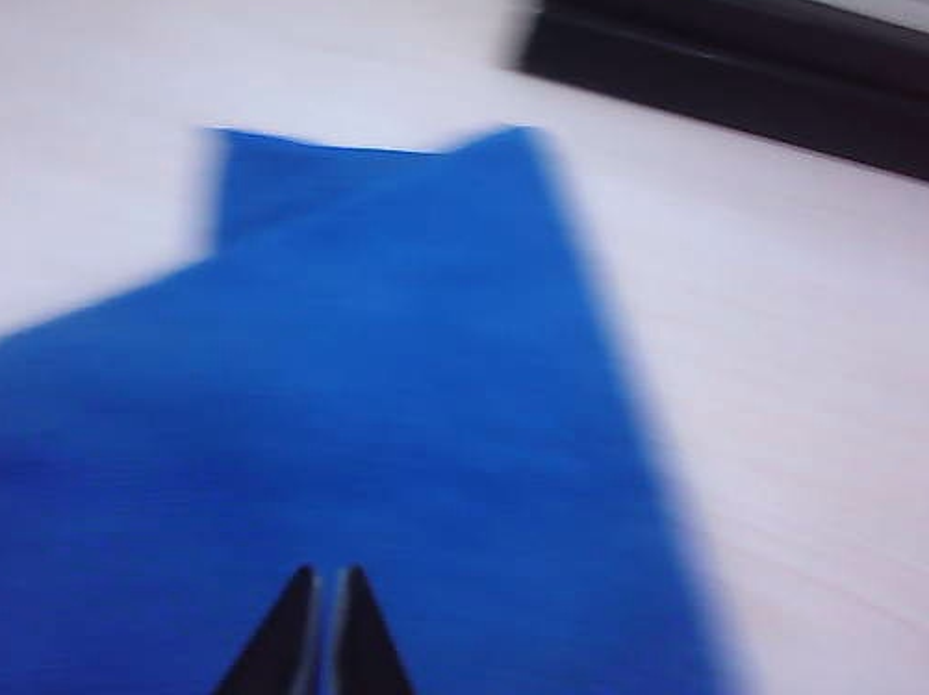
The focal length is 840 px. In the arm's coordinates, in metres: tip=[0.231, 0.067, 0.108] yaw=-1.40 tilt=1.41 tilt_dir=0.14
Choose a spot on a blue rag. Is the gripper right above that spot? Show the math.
Blue rag: pixel (382, 388)
Spot straight below the gripper: below the picture
Error right in the picture ≈ 0.012 m
Error up in the picture ≈ 0.088 m
Picture right, in the arm's axes = (cos(yaw), sin(yaw)) = (cos(-1.40), sin(-1.40)) = (0.170, -0.985)
Picture up, in the arm's axes = (-sin(yaw), cos(yaw)) = (0.985, 0.170)
Move = error right × picture right + error up × picture up = 0.012 × (0.170, -0.985) + 0.088 × (0.985, 0.170) = (0.089, 0.003) m
Target = tip + move = (0.231, 0.067) + (0.089, 0.003) = (0.320, 0.070) m
Distance to move = √(0.089² + 0.003²) = 0.089 m
Lined up (within 0.02 m)? 0.089 ≥ 0.02, so no
